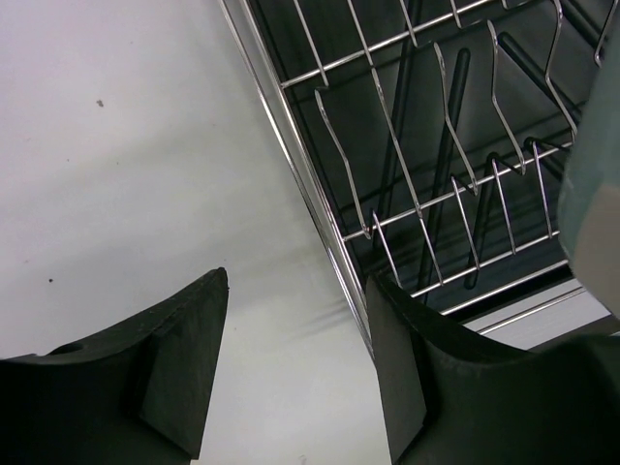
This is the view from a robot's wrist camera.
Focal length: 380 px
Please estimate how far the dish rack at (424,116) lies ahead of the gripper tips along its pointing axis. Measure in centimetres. 16.4
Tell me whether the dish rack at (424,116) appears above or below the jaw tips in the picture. Above
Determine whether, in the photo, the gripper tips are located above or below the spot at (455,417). Above
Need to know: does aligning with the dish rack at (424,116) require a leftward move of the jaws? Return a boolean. False
